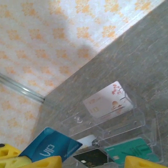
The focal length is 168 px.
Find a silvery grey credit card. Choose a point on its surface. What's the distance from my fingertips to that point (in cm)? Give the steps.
Where the fingertips would meet: pixel (93, 163), depth ≈ 9.3 cm
Silvery grey credit card: pixel (108, 102), depth ≈ 30.9 cm
Ahead = object depth - fingertip depth = 30.9 - 9.3 = 21.6 cm
Right of the fingertips ≈ 2.8 cm
Down from the fingertips ≈ -3.2 cm
Straight-line distance = sqrt(ahead^2 + right^2 + down^2) = sqrt(21.6^2 + 2.8^2 + (-3.2)^2) = 22.0 cm
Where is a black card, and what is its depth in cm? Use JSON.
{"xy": [91, 158], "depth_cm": 36.3}
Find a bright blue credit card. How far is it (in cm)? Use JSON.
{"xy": [50, 145], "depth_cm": 19.7}
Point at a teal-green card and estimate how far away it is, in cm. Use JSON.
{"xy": [131, 151], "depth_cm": 29.4}
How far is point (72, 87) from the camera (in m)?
0.70
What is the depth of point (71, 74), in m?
0.79
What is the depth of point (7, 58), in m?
0.76
